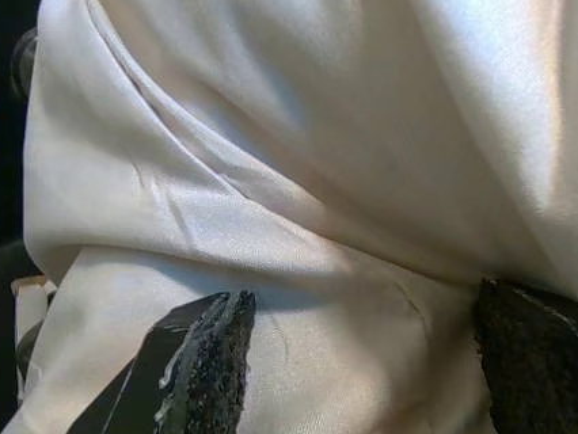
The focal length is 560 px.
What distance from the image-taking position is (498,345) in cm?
9.1

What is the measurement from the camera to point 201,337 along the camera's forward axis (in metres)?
0.082

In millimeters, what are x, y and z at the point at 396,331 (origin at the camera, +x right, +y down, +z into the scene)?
(20, 22, 101)

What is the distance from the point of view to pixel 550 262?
8.1cm

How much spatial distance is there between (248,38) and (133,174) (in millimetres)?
41

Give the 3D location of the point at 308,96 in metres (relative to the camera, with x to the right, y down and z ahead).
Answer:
(0.003, -0.020, 0.093)

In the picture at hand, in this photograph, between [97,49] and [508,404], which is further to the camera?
[97,49]

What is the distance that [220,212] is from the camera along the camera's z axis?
0.353 ft

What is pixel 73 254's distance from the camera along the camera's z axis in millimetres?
135

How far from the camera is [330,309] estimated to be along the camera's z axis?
0.340 feet

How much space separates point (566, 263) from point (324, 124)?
44mm

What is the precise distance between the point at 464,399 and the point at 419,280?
0.024 meters

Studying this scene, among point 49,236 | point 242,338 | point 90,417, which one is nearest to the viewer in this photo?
point 90,417

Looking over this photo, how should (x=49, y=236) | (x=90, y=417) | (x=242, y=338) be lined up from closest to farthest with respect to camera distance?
1. (x=90, y=417)
2. (x=242, y=338)
3. (x=49, y=236)

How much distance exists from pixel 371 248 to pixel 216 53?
46 mm

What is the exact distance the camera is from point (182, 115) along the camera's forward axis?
0.363ft

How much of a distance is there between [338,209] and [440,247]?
0.78 inches

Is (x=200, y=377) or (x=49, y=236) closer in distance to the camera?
(x=200, y=377)

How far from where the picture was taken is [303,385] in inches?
3.98

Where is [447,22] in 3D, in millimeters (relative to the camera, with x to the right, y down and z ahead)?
(20, -24, 69)

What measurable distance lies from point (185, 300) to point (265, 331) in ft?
0.059

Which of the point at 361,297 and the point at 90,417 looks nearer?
the point at 90,417

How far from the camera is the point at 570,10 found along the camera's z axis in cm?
6.7
